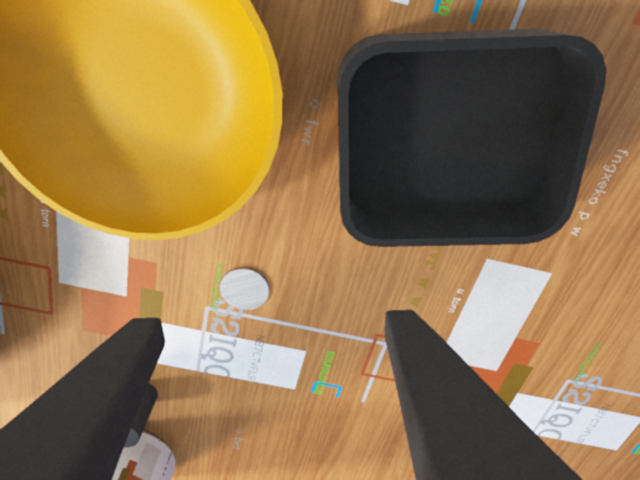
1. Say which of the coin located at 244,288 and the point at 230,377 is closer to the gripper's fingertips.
coin located at 244,288
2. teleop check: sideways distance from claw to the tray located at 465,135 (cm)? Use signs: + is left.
-7.4
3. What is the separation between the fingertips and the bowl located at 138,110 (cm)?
11.4
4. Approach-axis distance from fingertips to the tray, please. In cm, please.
8.3
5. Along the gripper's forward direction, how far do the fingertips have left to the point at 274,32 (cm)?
8.9
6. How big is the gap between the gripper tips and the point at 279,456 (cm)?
20.1
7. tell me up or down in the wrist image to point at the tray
up
